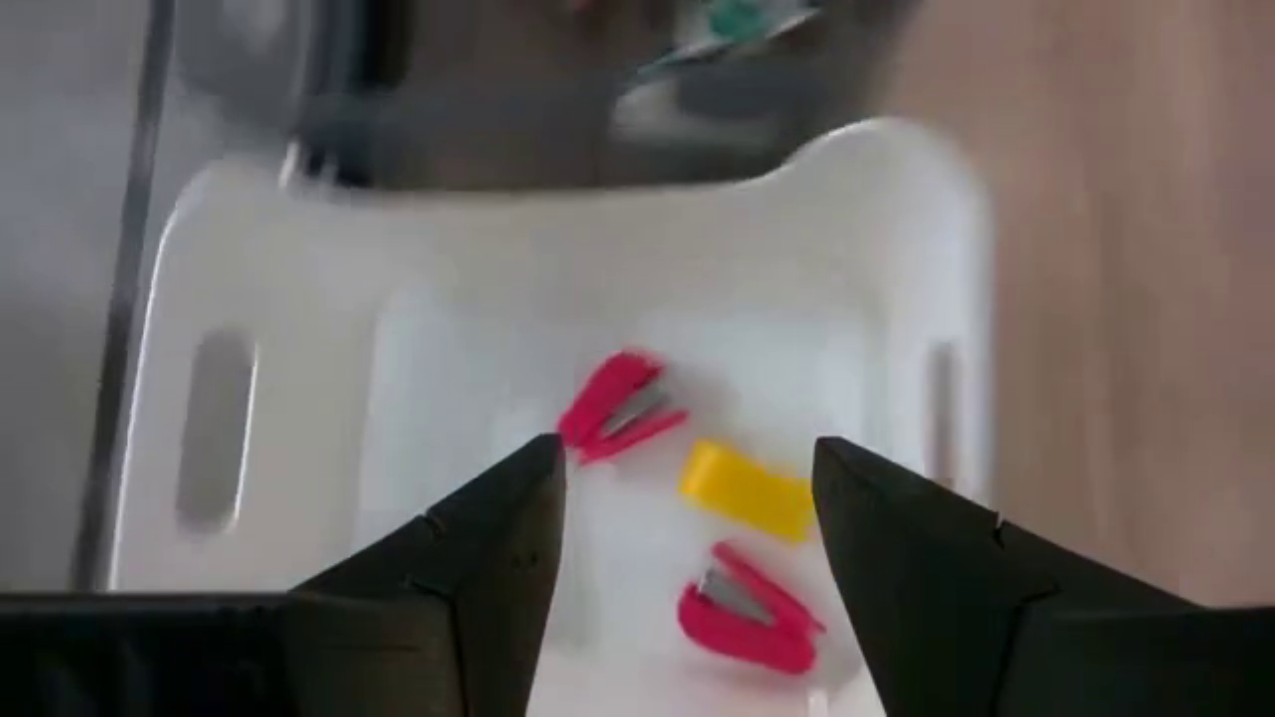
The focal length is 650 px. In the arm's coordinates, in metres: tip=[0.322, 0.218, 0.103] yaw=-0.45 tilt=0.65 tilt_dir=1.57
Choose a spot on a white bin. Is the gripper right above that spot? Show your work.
White bin: at (427, 311)
Where the gripper would land: (760, 490)
Offset right in the picture ≈ -0.112 m
Offset up in the picture ≈ 0.062 m
Picture right, in the arm's axes = (cos(yaw), sin(yaw)) = (cos(-0.45), sin(-0.45)) = (0.900, -0.435)
Picture up, in the arm's axes = (-sin(yaw), cos(yaw)) = (0.435, 0.900)
Move = offset right × picture right + offset up × picture up = -0.112 × (0.900, -0.435) + 0.062 × (0.435, 0.900) = (-0.074, 0.105) m
New position = tip + move = (0.322, 0.218) + (-0.074, 0.105) = (0.248, 0.323) m
Length of the move = √((-0.074)² + 0.105²) = 0.128 m
Lined up (within 0.02 m)? 0.128 ≥ 0.02, so no
